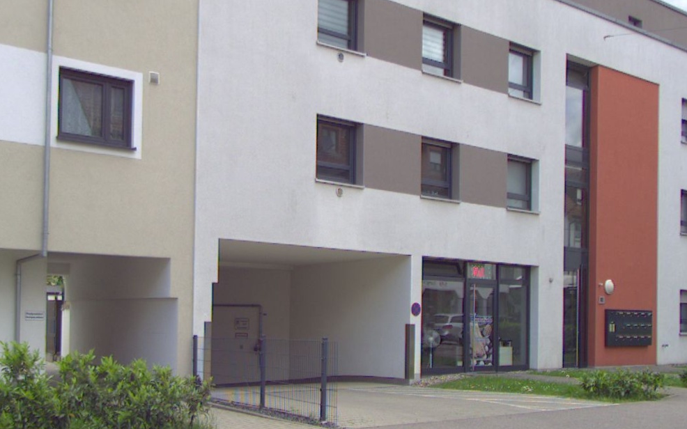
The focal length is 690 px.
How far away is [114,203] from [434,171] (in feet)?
32.0

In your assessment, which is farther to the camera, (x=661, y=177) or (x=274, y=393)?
(x=661, y=177)

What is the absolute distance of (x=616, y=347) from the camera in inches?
842

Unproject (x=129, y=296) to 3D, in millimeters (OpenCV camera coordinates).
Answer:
(-4601, 1656, 14226)

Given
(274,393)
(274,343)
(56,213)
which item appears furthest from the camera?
(274,343)

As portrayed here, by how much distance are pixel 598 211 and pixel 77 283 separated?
14789mm

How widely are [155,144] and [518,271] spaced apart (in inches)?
461

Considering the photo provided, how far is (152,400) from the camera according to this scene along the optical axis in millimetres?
6765

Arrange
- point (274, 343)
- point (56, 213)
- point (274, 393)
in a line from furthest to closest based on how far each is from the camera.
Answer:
point (274, 343), point (274, 393), point (56, 213)

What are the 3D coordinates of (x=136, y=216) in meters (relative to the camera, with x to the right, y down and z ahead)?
(-3.69, 0.00, 11.93)

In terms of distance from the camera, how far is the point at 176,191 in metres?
12.5

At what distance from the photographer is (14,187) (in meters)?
10.6

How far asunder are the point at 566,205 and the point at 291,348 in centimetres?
964

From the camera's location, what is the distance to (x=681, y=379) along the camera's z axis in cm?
1512

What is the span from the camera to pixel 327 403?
33.3ft

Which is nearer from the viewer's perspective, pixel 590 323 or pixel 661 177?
pixel 590 323

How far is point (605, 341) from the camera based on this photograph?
21.0m

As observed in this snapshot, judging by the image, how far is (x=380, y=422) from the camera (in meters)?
8.68

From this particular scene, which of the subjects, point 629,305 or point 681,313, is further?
point 681,313

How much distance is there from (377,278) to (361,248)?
4.25 ft

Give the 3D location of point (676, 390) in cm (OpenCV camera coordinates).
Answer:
(584, 305, 1312)

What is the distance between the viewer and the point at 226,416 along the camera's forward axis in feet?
29.8

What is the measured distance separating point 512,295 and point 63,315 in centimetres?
1353
